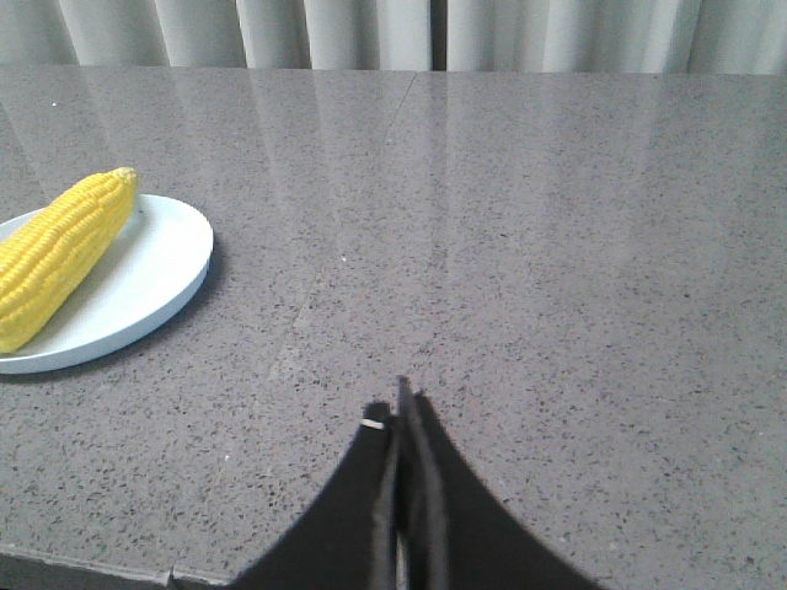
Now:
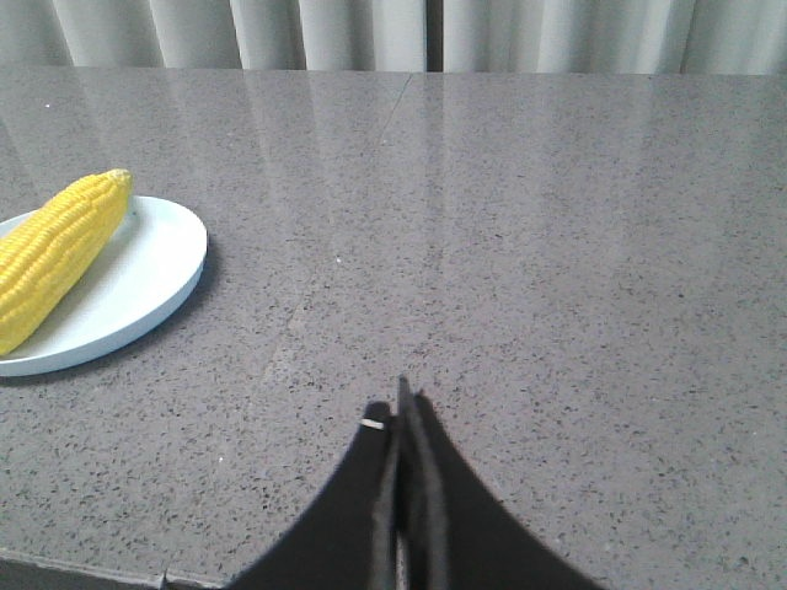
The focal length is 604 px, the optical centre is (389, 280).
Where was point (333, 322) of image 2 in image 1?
[339, 321]
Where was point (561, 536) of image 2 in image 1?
[566, 535]
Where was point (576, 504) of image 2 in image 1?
[581, 503]
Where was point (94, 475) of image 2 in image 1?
[100, 472]
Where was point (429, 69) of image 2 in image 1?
[434, 68]
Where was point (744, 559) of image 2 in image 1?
[750, 559]
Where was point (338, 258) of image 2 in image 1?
[343, 257]
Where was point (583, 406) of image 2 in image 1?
[588, 405]
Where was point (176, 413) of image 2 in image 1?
[182, 411]
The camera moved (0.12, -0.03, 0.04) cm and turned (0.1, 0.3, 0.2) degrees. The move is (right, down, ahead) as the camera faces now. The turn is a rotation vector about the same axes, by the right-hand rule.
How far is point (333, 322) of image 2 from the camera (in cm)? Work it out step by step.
Same point in image 1: (339, 321)
Lens distortion: small
With the camera's turn undone = (339, 321) rotated by (-0.1, -0.3, -0.2) degrees = (336, 322)
Parallax in x = 336 - 333 = 3 px, too small to triangulate
Depth by eye ~ 37.4 cm
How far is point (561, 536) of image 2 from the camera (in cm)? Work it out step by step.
Same point in image 1: (566, 535)
Lens distortion: small
With the camera's turn undone = (566, 535) rotated by (-0.1, -0.3, -0.2) degrees = (564, 535)
Parallax in x = 564 - 561 = 3 px, too small to triangulate
Depth by eye ~ 25.7 cm
